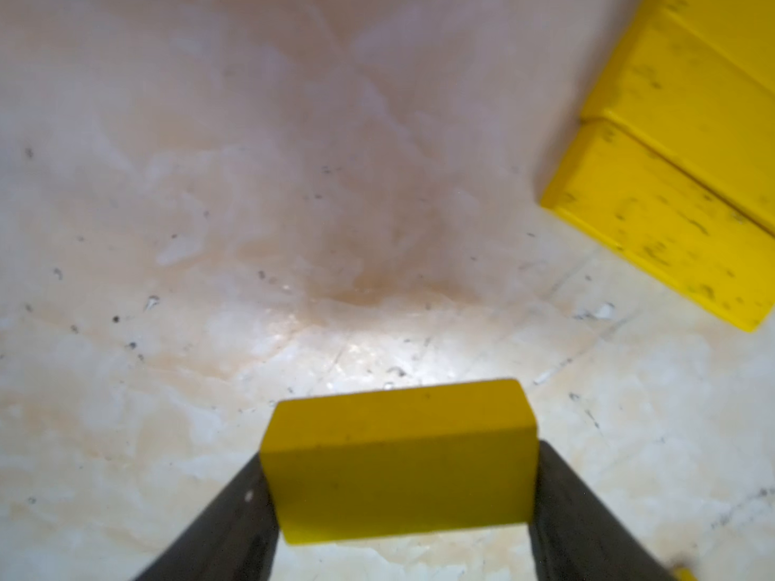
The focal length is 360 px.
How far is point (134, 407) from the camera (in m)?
0.137
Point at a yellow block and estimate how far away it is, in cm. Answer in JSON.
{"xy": [406, 460], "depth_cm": 7.8}
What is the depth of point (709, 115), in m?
0.111
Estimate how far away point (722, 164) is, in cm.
11.5
